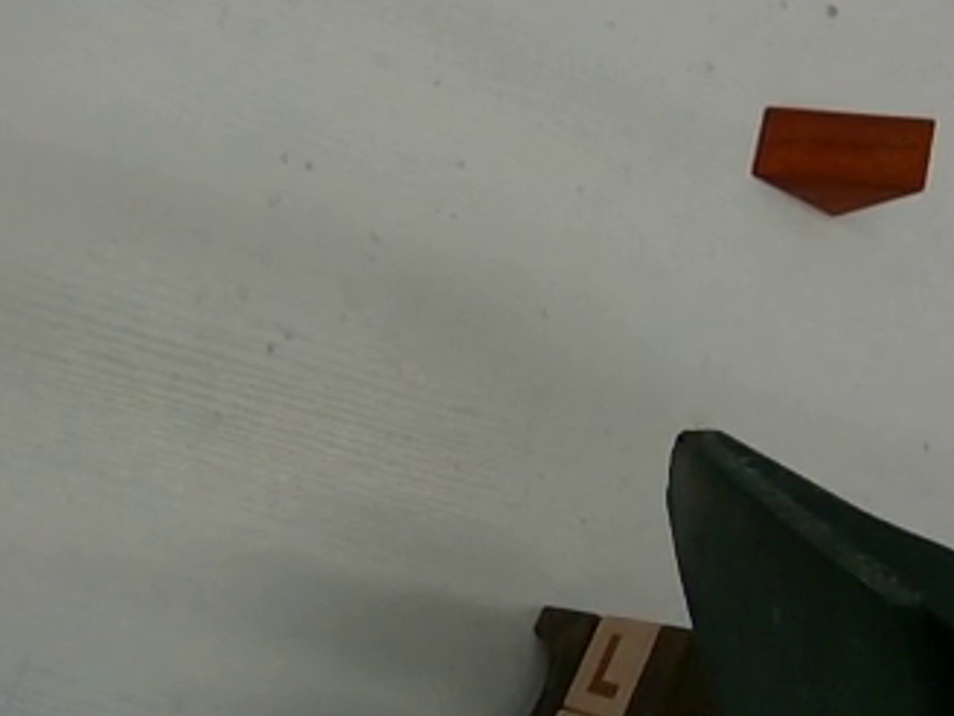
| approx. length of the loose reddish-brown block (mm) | 59 |
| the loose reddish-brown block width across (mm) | 38 |
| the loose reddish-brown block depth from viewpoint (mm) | 418 |
